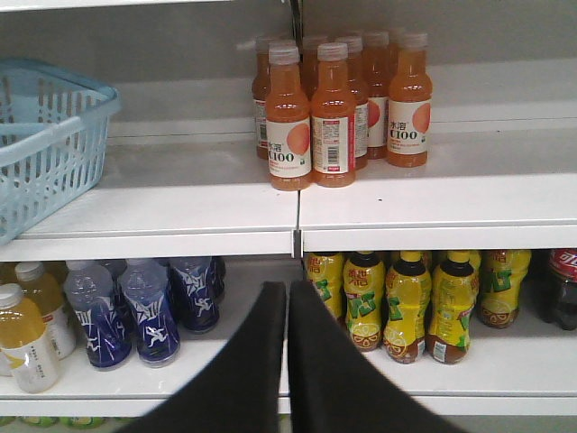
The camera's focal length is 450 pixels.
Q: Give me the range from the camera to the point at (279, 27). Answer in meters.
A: 0.776m
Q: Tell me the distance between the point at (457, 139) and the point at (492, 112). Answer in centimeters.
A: 9.1cm
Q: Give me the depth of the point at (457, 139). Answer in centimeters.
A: 79.8cm
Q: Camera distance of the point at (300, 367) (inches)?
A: 3.2in
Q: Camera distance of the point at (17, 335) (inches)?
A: 26.1in
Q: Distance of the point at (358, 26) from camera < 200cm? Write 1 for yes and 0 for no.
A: 1
